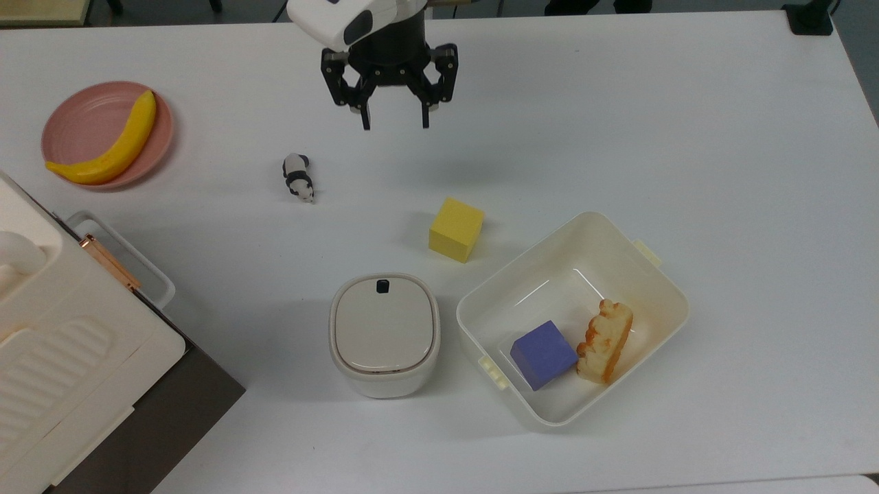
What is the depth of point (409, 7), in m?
0.529
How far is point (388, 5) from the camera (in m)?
0.512
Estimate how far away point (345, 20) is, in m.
0.496
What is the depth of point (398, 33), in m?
0.554
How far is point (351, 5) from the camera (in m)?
0.499
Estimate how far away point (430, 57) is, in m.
0.619
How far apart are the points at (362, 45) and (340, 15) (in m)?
0.073
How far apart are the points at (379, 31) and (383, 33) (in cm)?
0.5
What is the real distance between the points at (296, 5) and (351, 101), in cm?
16.6
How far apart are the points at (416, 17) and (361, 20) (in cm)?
6.7
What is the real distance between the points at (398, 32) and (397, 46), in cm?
1.6
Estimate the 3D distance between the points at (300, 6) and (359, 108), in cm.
17.8
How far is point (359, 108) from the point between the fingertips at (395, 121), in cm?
4.9
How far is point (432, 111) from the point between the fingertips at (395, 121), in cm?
5.0
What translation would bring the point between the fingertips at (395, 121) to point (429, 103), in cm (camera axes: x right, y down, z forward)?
4.0, -1.2, -4.2
